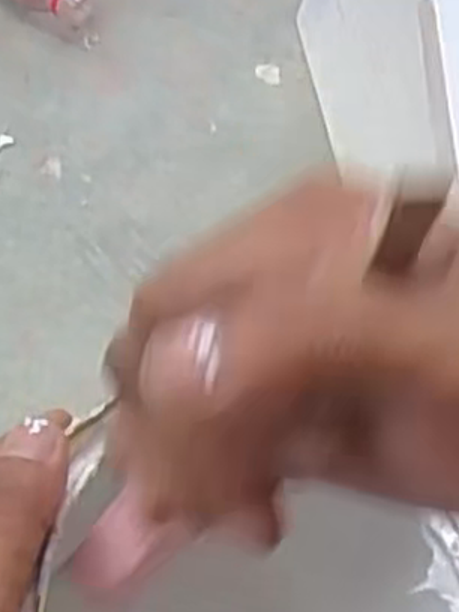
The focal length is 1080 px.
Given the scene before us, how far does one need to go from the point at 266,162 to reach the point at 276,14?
0.138m

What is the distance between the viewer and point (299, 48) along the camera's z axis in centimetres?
72.8

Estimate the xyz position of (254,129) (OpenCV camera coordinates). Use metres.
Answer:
(0.016, -0.113, 0.686)

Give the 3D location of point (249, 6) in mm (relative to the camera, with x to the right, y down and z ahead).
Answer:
(15, -210, 746)

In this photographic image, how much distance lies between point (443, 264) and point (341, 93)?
1.521 feet

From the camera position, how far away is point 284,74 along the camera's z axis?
714 mm

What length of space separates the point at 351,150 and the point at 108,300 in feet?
0.572

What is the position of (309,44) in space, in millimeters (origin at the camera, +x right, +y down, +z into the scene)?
(54, -176, 718)

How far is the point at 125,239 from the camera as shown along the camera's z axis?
635 mm

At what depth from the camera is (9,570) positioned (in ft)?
0.914

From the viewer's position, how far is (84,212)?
641 mm

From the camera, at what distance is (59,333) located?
1.960 feet

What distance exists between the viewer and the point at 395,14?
59.0 cm

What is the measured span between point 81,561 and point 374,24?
40.4 cm

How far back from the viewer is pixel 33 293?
60.9 cm

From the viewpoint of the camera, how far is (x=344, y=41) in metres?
0.661
